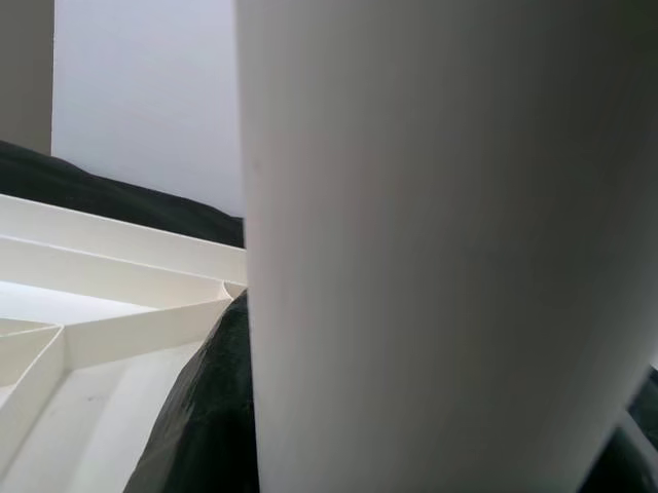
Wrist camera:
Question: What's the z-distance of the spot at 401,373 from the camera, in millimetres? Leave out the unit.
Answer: 60

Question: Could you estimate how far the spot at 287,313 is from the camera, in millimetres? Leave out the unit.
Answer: 63

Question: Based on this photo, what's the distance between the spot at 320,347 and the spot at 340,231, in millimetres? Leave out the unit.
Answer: 18

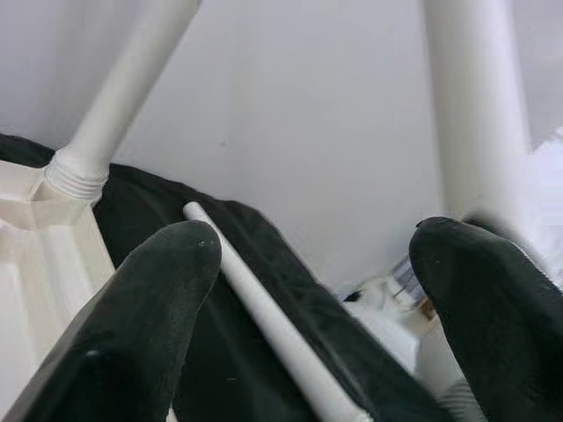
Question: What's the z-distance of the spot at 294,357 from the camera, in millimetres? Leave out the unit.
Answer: 410

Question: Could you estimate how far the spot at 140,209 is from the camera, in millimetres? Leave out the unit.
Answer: 464

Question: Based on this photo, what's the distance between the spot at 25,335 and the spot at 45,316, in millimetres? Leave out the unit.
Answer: 18

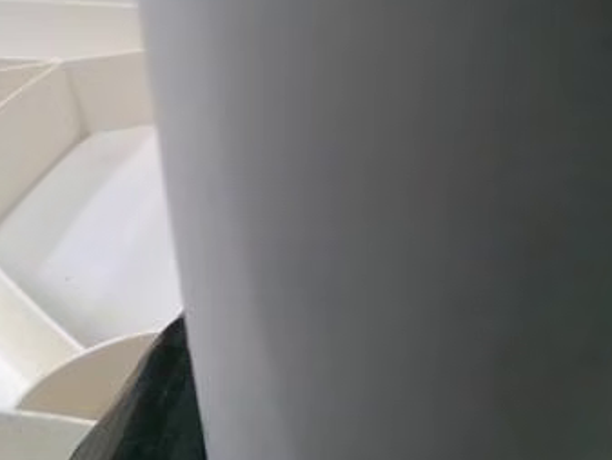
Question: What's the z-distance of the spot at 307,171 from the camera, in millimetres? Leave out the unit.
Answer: 51

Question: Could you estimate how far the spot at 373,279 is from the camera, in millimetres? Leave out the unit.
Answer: 52

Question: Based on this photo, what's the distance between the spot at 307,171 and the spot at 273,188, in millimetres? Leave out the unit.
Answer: 3

